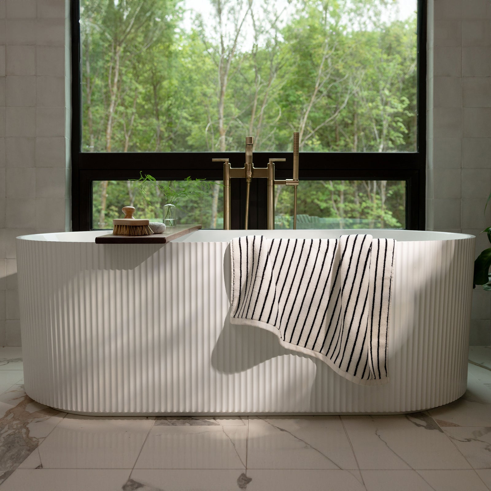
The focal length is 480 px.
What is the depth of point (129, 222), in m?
1.646
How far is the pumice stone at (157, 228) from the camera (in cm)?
176.0
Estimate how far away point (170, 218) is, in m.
2.508
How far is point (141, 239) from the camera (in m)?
1.583
